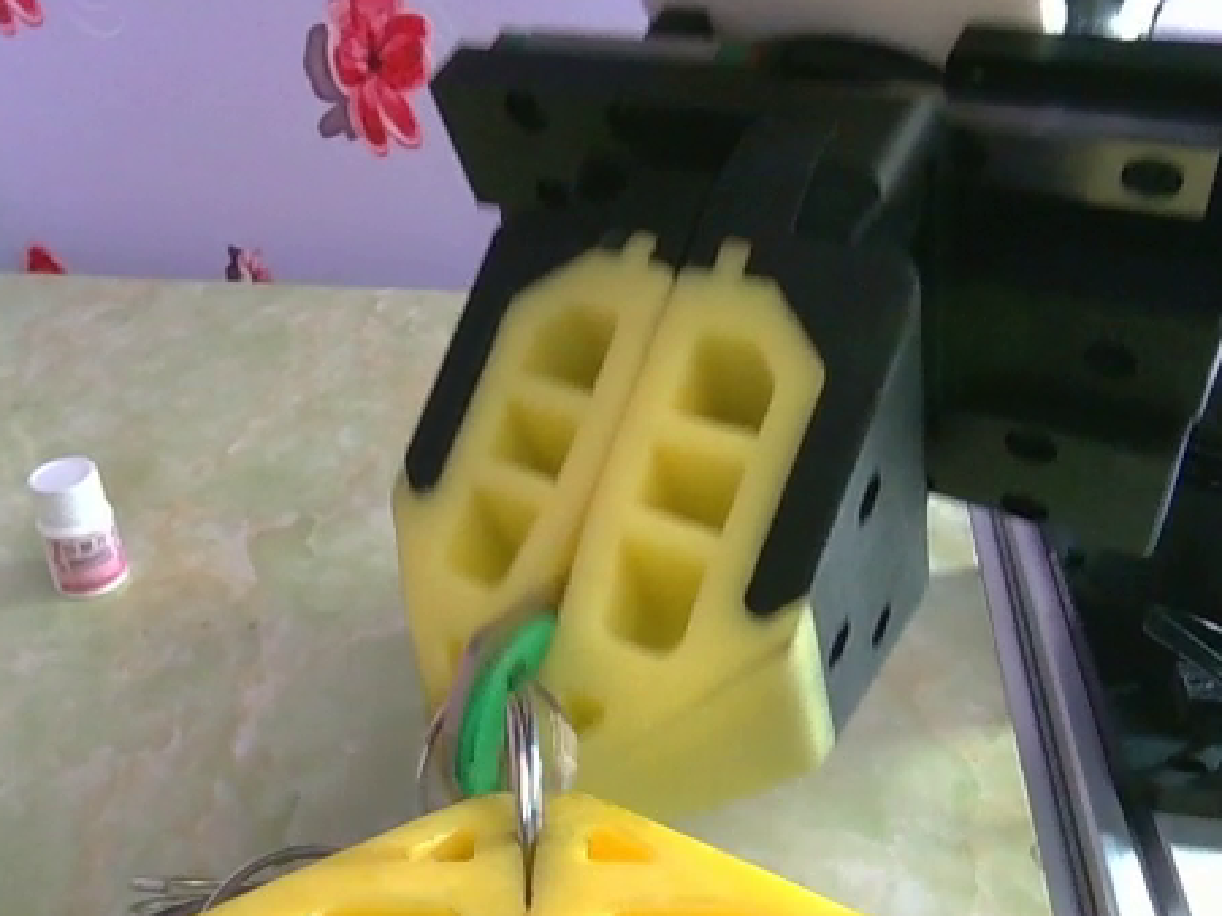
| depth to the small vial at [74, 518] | 0.407 meters |
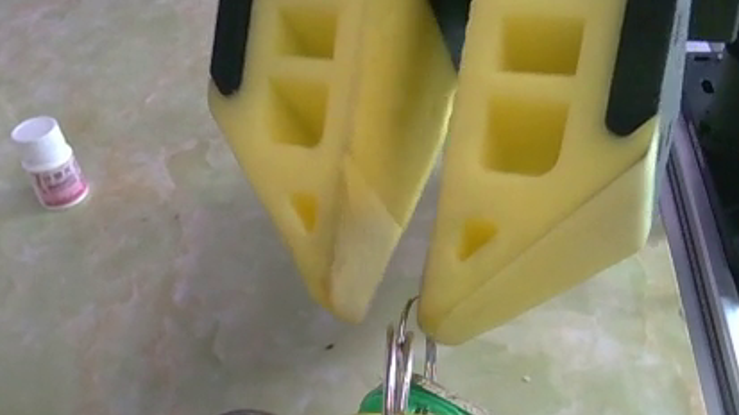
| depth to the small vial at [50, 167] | 0.404 meters |
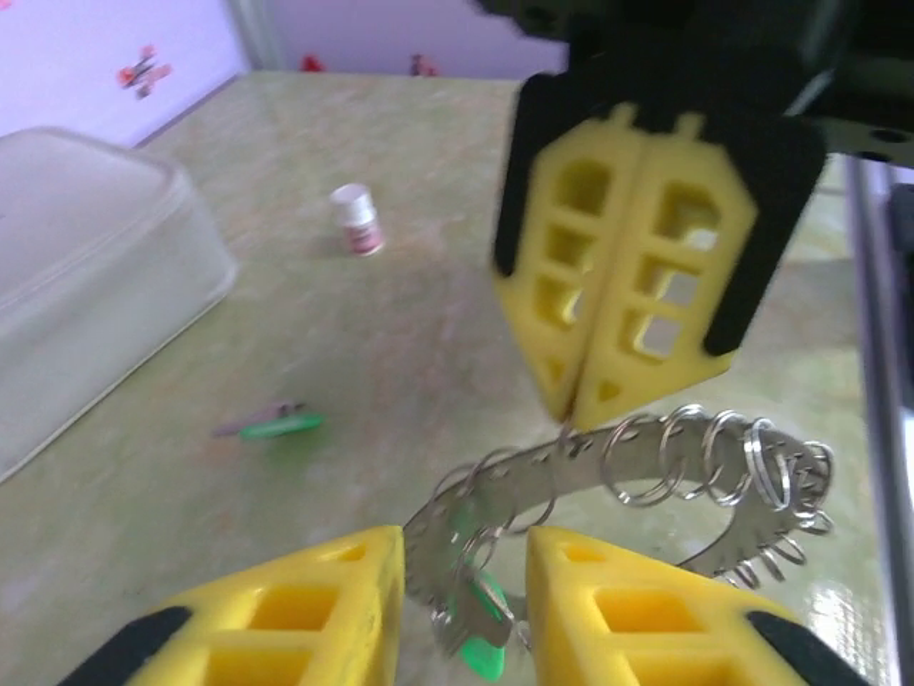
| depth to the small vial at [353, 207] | 0.418 meters |
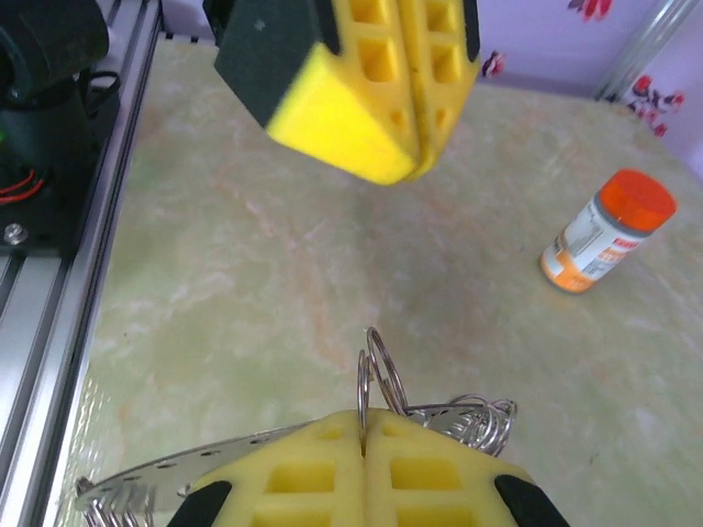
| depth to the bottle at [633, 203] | 0.316 meters |
